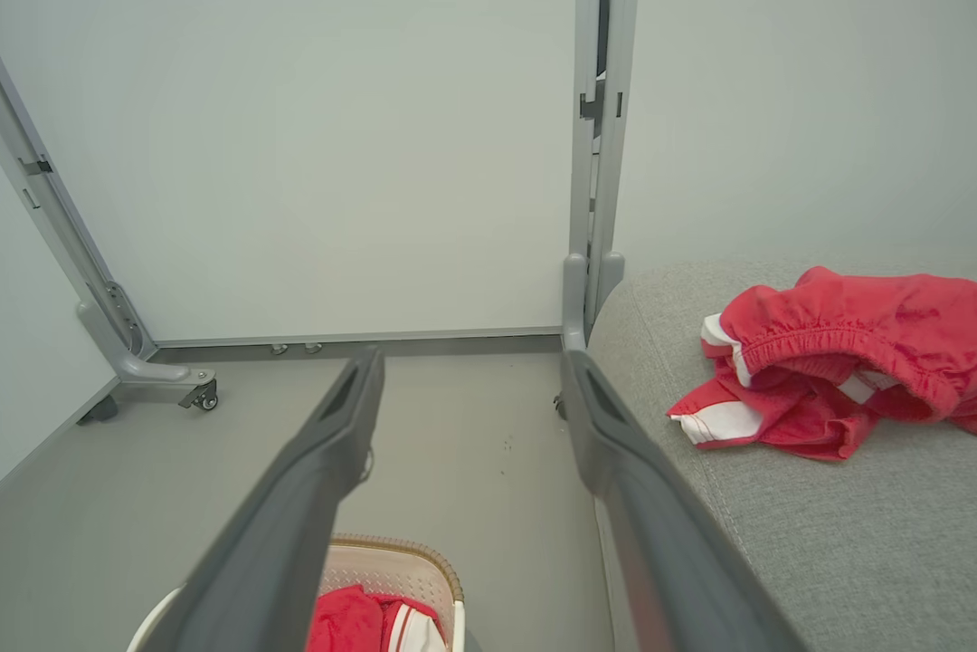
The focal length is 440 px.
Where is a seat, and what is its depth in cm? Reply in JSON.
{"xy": [871, 534], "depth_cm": 22.9}
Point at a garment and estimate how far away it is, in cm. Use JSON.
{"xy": [853, 353], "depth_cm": 24.4}
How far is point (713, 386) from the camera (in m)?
0.34
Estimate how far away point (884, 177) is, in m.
0.69
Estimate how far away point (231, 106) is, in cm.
73.3
